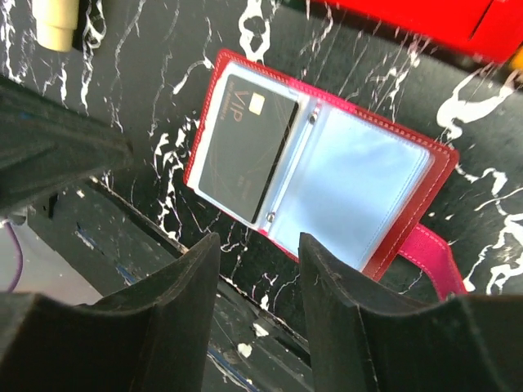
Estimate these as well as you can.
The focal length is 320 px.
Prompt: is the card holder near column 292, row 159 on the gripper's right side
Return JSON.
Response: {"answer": true}

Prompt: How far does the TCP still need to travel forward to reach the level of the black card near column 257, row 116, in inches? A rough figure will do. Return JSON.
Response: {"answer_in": 3}

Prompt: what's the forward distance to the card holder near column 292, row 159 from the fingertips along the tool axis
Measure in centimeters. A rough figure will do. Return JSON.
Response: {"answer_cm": 6}

